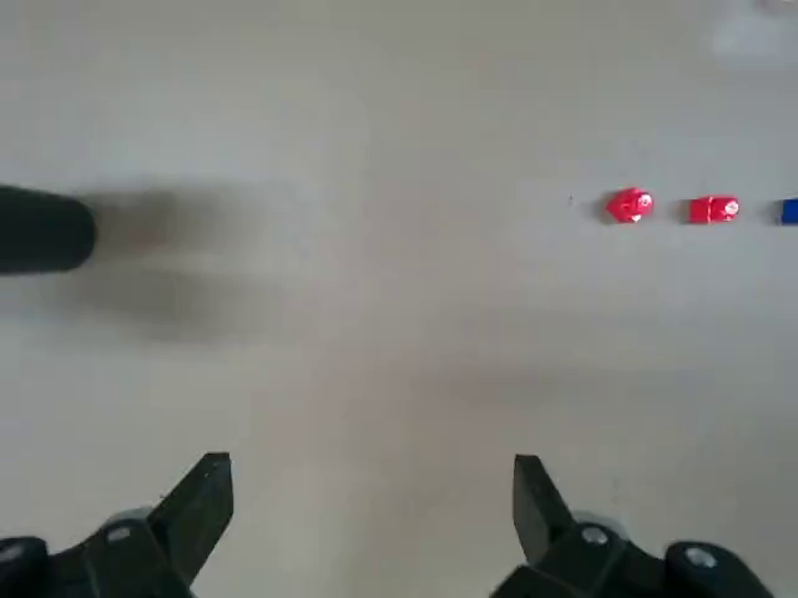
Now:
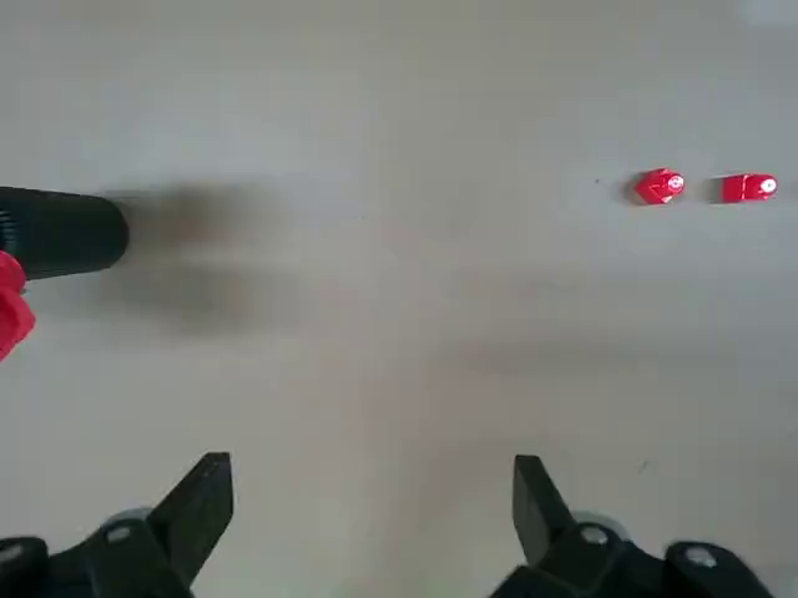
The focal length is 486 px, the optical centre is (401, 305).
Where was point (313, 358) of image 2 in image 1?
[284, 368]
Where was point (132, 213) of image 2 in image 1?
[101, 214]
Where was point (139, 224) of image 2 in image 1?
[108, 226]
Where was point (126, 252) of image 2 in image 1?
[93, 254]
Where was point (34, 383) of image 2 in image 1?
out of view
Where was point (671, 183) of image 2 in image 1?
[641, 203]
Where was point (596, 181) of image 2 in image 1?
[569, 198]
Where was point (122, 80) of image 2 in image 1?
[98, 80]
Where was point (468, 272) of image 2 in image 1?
[442, 284]
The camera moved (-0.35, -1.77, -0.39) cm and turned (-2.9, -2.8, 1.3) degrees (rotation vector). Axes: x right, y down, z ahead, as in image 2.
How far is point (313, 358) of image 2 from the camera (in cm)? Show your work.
Match in image 1: (284, 368)
Lens distortion: small
Corrected for the turn = (284, 368) rotated by (2.9, 2.8, -1.3) degrees = (311, 345)
Parallax in y = 345 - 358 = -13 px
Pixels from centre = 345 - 305 = 40 px
Depth = (focal length * move down - pixels from centre * move ahead) / parallax = (486 * (-1.77) - 40 * (-0.39)) / (-13) = (-860.22 - (-15.6)) / (-13) = -844.62 / (-13) = 65.0 cm
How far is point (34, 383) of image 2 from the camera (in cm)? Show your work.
Match in image 1: out of view, so can't triangulate
Depth: about 65.7 cm
